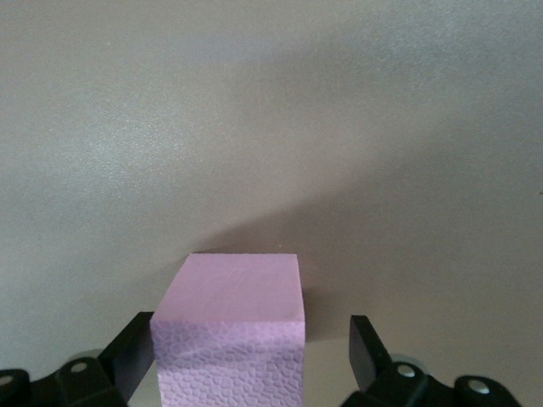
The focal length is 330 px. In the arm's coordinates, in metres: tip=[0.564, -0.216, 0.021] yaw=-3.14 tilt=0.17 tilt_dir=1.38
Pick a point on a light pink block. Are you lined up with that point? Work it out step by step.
Light pink block: pixel (229, 326)
Going straight down, the gripper lands at: (253, 331)
Gap right in the picture: about -0.005 m
Gap up in the picture: about 0.026 m
Picture right, in the arm's axes = (cos(yaw), sin(yaw)) = (cos(-3.14), sin(-3.14)) = (-1.000, -0.002)
Picture up, in the arm's axes = (-sin(yaw), cos(yaw)) = (0.002, -1.000)
Move = gap right * picture right + gap up * picture up = -0.005 * (-1.000, -0.002) + 0.026 * (0.002, -1.000) = (0.005, -0.026) m
Goal = tip + move = (0.564, -0.216) + (0.005, -0.026) = (0.569, -0.242) m
Distance to move = sqrt(0.005^2 + (-0.026)^2) = 0.026 m
Lined up (within 0.02 m)? 0.026 >= 0.02, so no
